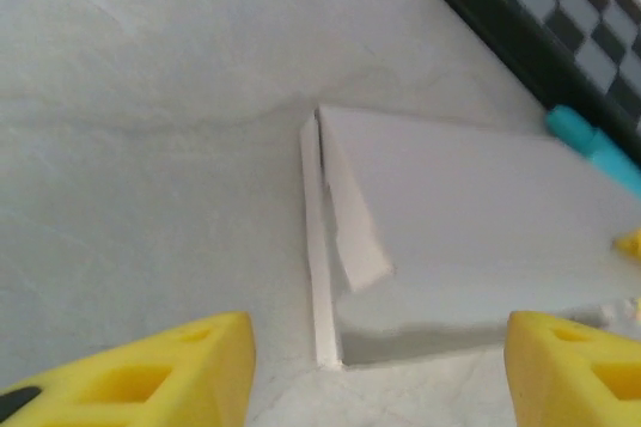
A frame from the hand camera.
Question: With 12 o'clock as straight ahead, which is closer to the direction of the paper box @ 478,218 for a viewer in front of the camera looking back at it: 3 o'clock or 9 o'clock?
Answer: 9 o'clock

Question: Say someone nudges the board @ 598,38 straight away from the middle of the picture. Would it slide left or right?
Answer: right

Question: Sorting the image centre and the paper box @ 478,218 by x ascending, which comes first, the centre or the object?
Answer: the centre

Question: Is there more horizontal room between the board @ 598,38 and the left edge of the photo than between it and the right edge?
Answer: yes

